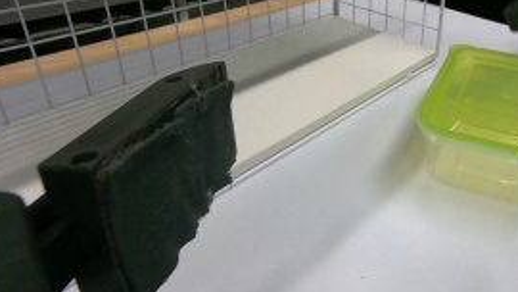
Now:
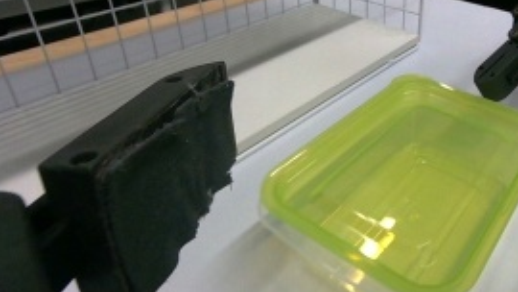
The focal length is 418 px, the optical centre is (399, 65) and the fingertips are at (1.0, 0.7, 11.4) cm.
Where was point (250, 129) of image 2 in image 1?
[264, 143]
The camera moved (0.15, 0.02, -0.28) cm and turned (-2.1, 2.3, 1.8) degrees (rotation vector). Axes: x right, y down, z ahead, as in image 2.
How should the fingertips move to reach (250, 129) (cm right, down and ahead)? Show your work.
Same point in image 1: (264, 143)
Lens distortion: small
Without the rotation = (264, 143) rotated by (2.1, -2.3, -1.8) degrees = (248, 133)
Disparity in y = 133 - 129 = 4 px, too small to triangulate
Estimated depth: about 29.6 cm
Right of the camera = (x - centre x) * depth / focal length = (250 - 399) * 29.6 / 418 = -10.6 cm
Down from the camera = (y - centre y) * depth / focal length = (129 - 65) * 29.6 / 418 = 4.5 cm
Offset = (right, down, depth) - fingertips = (-10.6, 4.5, 29.6) - (1.0, 0.7, 11.4) = (-11.6, 3.8, 18.2) cm
Would the fingertips close on that exact spot? no
